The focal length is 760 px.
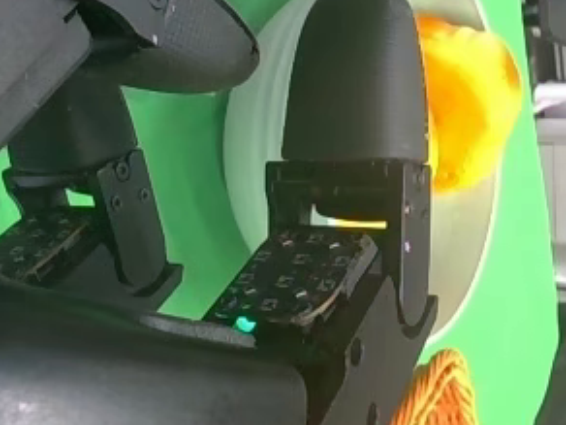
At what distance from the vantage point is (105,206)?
0.182 m

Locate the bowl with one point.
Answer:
[460, 243]

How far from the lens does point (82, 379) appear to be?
0.247 feet

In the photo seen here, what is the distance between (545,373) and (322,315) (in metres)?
0.810

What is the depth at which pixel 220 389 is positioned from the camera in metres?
0.091

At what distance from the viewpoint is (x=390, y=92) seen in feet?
0.547

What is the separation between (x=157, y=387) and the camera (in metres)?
0.082

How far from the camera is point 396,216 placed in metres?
0.158

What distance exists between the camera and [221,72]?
5.86 inches

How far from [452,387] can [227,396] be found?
376mm

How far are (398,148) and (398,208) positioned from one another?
1.4cm

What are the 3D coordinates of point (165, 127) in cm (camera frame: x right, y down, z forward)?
(-5.5, -4.0, 35.6)

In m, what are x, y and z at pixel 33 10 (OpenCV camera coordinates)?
(-0.034, -0.027, 0.103)

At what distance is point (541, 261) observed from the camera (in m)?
0.844
